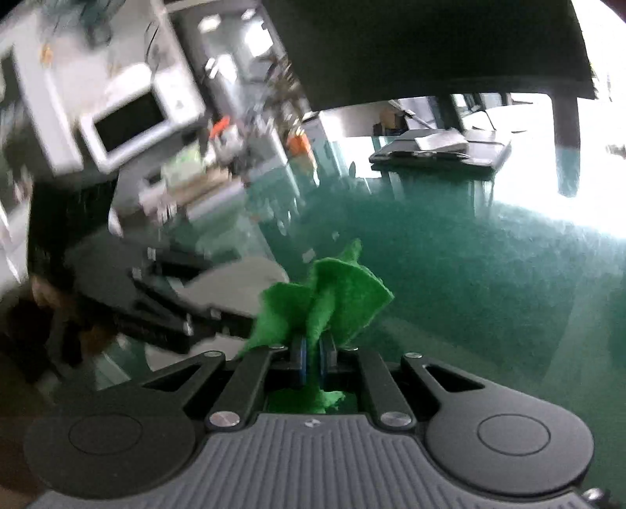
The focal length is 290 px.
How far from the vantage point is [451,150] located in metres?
0.384

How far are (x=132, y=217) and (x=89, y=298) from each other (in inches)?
44.07

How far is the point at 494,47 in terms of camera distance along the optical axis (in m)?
0.221

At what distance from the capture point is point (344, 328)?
0.141 meters

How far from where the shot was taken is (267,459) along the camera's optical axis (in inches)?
1.71

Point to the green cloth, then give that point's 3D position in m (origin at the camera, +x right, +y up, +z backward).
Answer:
(321, 302), at (0.006, -0.017, -0.137)

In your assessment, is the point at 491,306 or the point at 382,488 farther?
the point at 491,306

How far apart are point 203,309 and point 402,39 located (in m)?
0.422

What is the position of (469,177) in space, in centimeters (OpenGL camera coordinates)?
(20.5, 11.4, -32.3)

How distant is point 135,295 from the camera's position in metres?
0.156

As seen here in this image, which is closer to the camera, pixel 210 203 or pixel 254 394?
pixel 254 394

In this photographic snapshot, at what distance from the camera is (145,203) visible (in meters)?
0.948

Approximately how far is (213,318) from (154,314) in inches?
1.47

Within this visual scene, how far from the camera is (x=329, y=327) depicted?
0.138 m

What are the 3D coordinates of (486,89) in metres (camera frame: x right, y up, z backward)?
(0.227, 0.227, -0.274)

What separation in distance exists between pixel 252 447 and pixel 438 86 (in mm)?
445

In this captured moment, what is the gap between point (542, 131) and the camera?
491 millimetres

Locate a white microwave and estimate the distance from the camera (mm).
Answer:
(133, 121), 837 mm

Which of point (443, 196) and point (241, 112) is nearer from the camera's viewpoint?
point (443, 196)
